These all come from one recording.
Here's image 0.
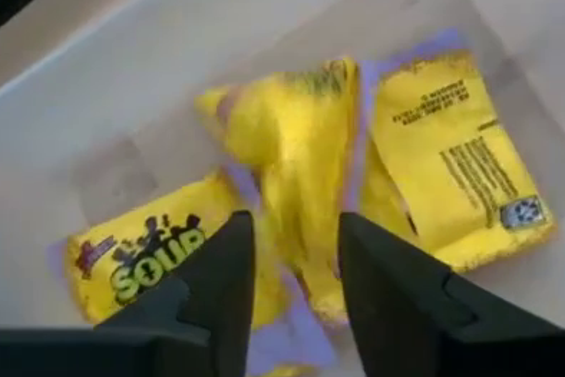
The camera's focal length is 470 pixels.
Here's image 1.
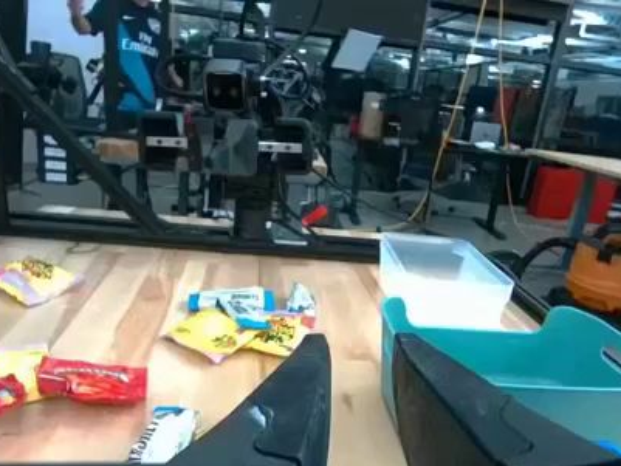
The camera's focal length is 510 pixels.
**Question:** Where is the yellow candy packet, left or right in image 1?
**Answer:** left

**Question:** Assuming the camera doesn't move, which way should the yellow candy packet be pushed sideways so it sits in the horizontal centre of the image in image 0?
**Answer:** left

